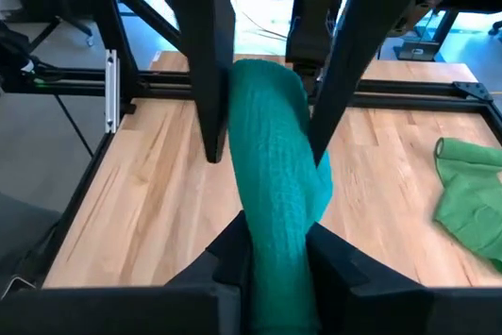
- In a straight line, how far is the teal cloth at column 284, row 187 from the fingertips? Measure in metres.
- roughly 0.032 metres
